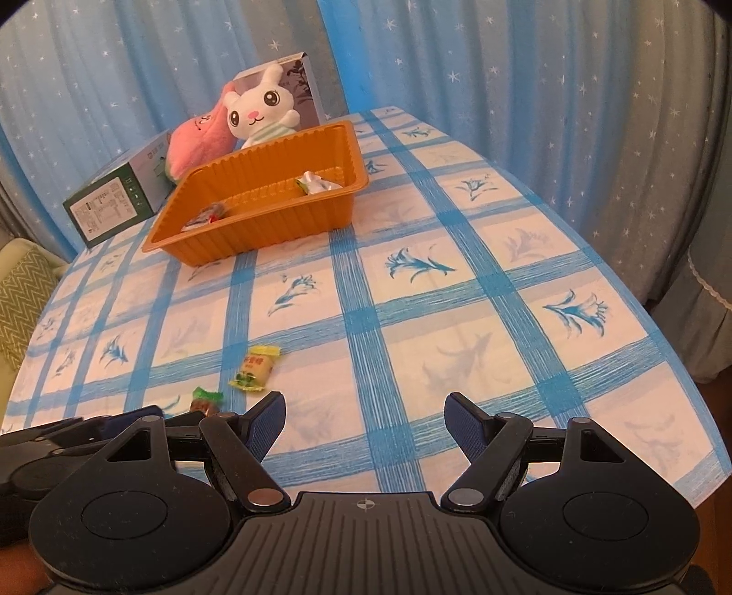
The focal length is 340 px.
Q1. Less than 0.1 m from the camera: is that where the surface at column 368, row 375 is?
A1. Nope.

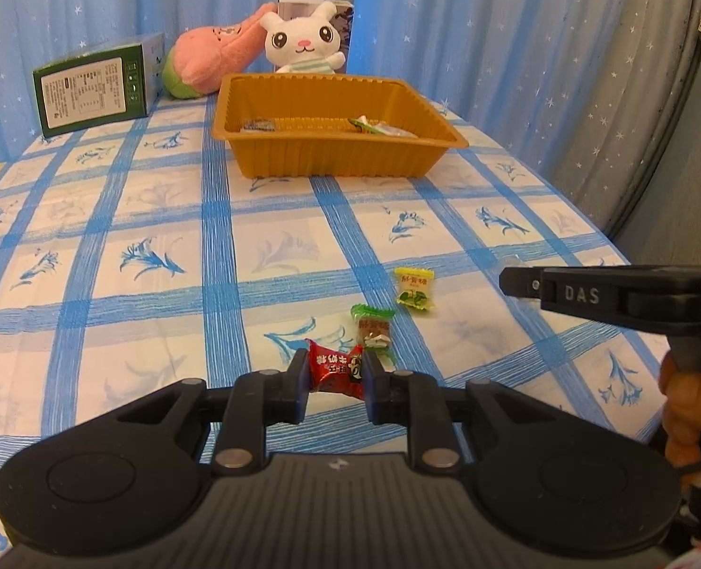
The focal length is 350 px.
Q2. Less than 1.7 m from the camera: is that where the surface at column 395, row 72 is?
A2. Yep.

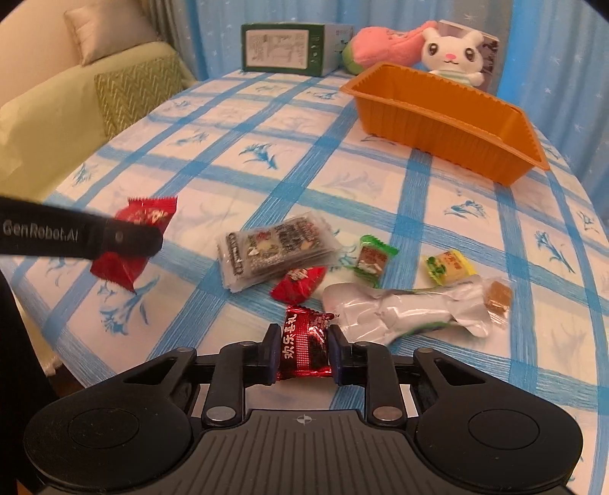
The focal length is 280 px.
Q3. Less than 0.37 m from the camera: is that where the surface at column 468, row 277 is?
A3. Yep.

